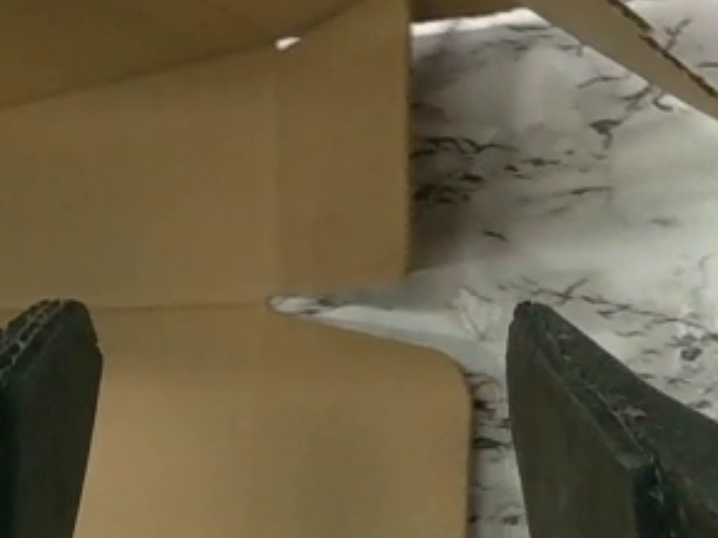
Q1. Is it the case that pixel (567,342) is closer to the camera than pixel (335,409)?
A1. Yes

Q2. What's the z-distance of pixel (382,524) from the camera? Use inches. Round it. Leave out the unit.
A2. 8

Q3. ok so pixel (427,18) and pixel (105,434), which one is further away from the camera in this shot
A3. pixel (105,434)

Q4. Can you tell if pixel (245,242) is more than 20 inches away from the camera?
A4. No

Q5. Let me know the depth of pixel (502,63). Use inches. Round it. Leave out the unit.
A5. 8

Q6. what is distance between pixel (427,18) and pixel (335,409)
Use inches. Round it. Leave out the unit.
A6. 3

